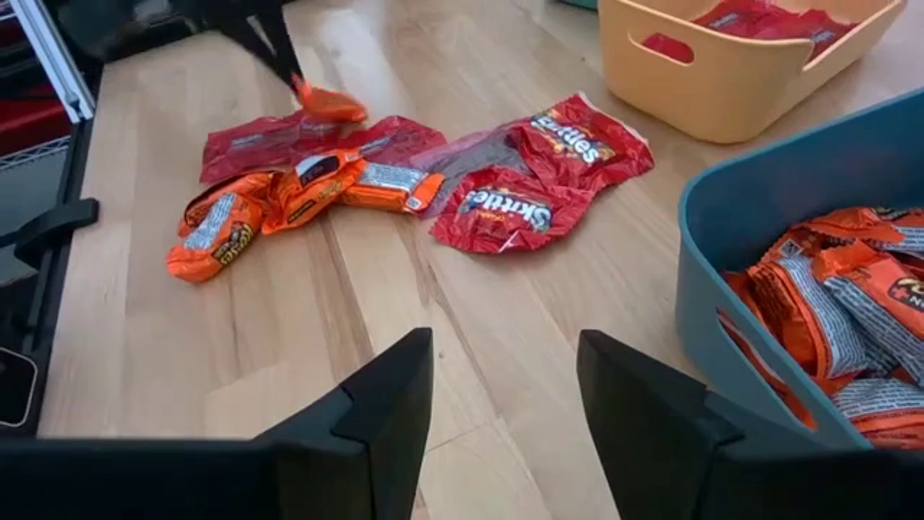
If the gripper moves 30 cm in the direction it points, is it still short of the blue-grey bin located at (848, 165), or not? No.
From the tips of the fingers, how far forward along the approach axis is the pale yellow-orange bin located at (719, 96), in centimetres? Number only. 19.3
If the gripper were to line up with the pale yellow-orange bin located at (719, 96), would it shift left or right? right
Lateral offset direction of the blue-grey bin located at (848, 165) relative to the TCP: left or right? right
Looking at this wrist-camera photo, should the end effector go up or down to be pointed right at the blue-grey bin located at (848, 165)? up
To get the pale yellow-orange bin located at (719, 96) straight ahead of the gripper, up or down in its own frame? up
